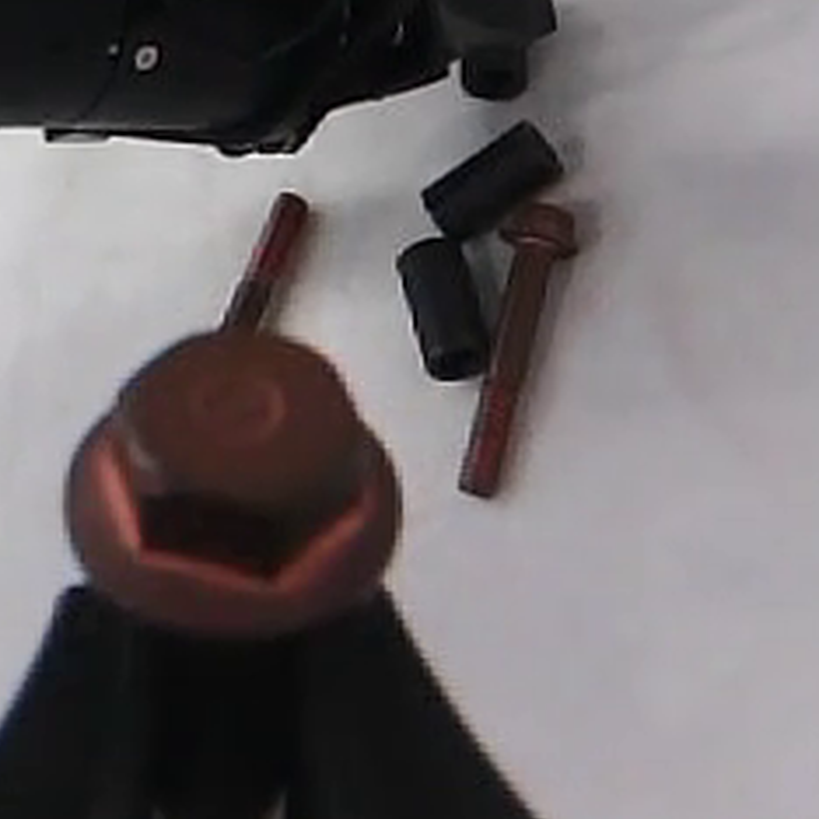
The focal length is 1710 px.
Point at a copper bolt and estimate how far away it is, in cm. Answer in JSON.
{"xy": [540, 229], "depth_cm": 43.4}
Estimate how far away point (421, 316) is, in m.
0.442
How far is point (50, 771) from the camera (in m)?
0.090
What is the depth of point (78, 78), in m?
0.352
